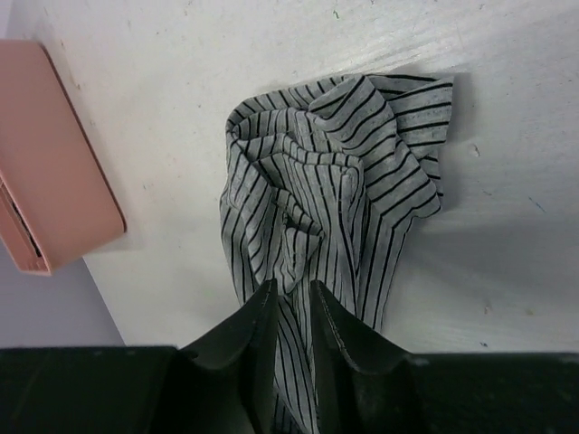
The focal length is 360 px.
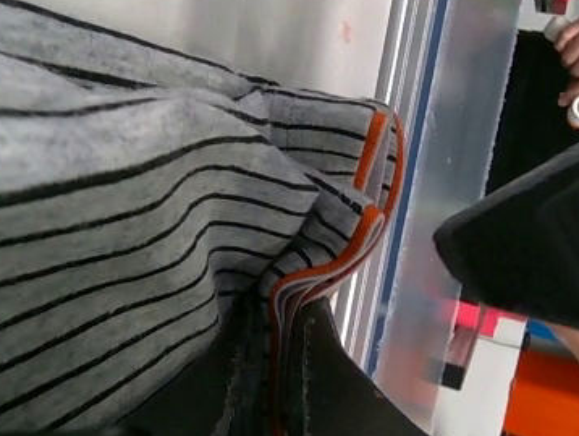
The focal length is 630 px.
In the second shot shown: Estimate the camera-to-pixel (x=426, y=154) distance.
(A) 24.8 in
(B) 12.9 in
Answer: B
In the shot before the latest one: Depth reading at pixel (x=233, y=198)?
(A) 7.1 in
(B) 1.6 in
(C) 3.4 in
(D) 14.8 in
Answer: A
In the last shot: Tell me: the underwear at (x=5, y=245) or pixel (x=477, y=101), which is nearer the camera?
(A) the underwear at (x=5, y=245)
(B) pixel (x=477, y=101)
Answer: A
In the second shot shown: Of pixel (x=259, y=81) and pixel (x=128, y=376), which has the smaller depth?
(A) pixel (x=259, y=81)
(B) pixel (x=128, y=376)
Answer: B
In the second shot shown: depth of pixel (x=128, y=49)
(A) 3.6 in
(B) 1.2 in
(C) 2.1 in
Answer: A
